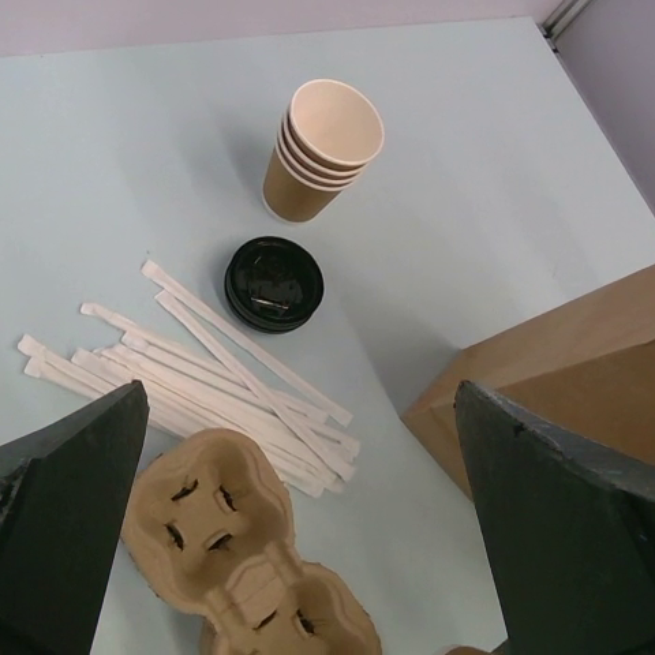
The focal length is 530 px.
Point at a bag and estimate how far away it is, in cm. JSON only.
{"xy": [629, 365], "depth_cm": 29.7}
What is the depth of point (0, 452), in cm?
9.6
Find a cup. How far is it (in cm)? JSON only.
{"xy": [335, 123], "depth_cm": 46.3}
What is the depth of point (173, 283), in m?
0.49
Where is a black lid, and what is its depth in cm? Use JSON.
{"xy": [274, 283], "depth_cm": 50.9}
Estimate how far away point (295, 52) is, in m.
0.65
